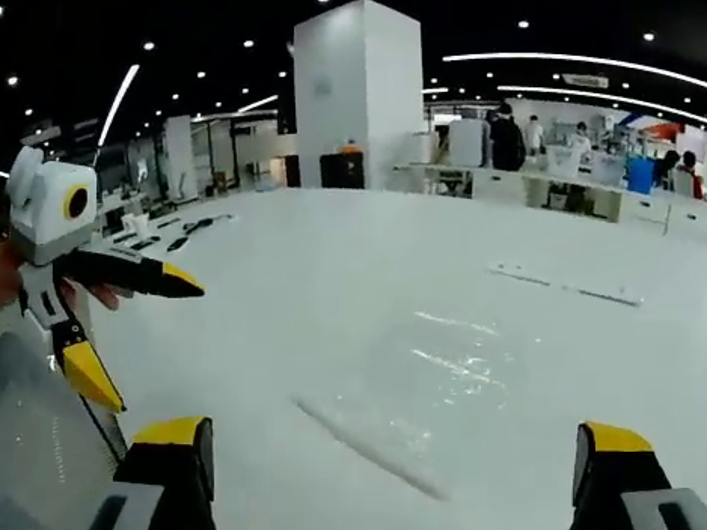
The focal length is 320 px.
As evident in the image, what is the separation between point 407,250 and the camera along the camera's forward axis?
0.672 m

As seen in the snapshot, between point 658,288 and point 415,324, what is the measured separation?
1.607 feet

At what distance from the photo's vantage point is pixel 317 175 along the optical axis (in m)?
2.980

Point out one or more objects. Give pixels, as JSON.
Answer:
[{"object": "grey mesh chair", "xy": [21, 473]}]

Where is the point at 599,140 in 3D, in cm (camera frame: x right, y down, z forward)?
(423.8, -227.7, 407.5)

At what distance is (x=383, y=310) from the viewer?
446mm

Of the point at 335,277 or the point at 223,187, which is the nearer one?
the point at 335,277

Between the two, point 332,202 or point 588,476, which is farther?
point 332,202

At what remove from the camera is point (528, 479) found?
17.5cm

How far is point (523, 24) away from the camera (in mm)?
2707

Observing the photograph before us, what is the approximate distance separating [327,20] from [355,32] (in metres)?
0.420

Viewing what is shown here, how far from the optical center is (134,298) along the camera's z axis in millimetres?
543

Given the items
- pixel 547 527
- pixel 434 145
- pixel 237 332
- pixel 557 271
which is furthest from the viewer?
pixel 434 145

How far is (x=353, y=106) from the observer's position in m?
2.499

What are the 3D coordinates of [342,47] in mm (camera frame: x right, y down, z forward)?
(-153, -1949, 2380)

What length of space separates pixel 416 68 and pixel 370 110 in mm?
905

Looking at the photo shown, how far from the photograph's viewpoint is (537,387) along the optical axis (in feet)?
0.873

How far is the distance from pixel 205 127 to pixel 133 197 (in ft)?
6.926
